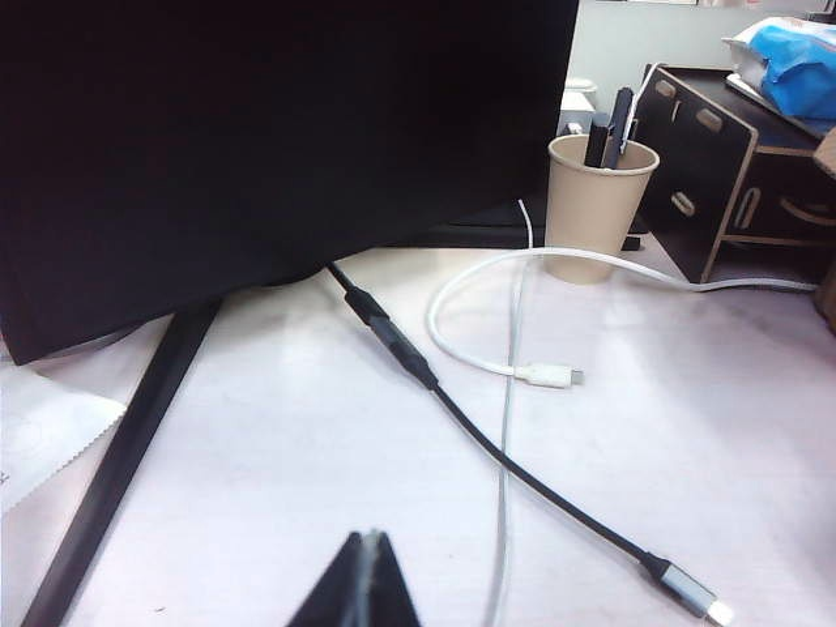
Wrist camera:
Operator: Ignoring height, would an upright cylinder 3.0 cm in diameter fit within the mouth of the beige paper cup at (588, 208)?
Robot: Yes.
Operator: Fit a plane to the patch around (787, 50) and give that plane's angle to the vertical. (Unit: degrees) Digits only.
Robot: 50
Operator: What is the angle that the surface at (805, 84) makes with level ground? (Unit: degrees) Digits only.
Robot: 81
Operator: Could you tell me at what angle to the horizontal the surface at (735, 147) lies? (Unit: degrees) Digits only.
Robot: 89
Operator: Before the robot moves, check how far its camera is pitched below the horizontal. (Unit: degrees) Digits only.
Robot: 34
